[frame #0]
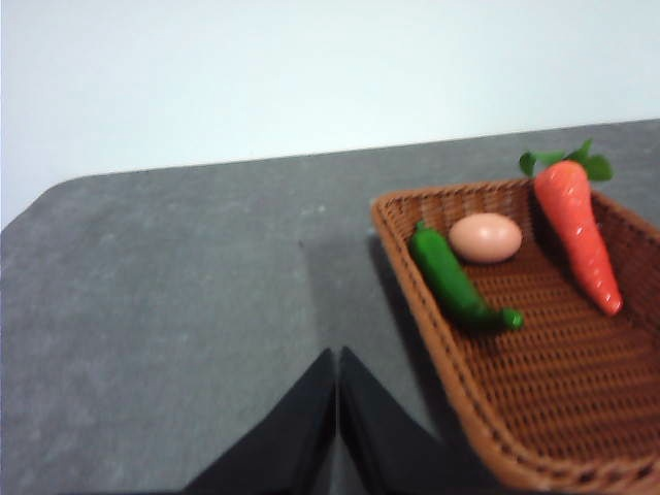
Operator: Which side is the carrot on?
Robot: right
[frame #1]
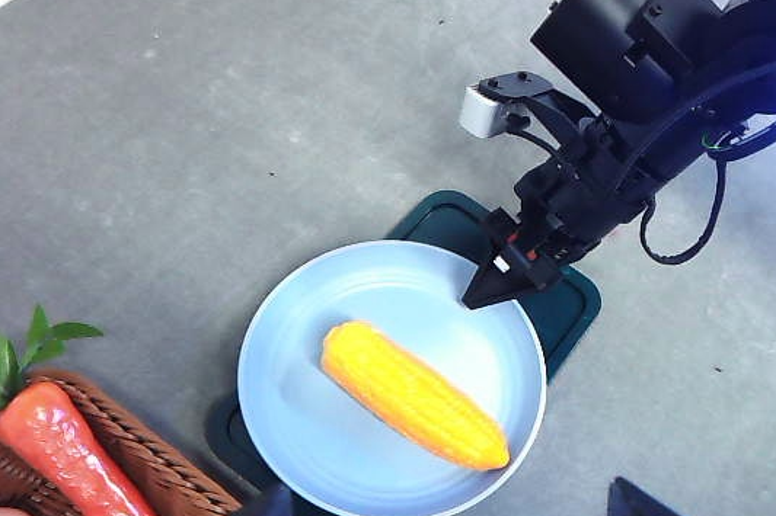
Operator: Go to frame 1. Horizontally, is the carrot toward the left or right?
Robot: left
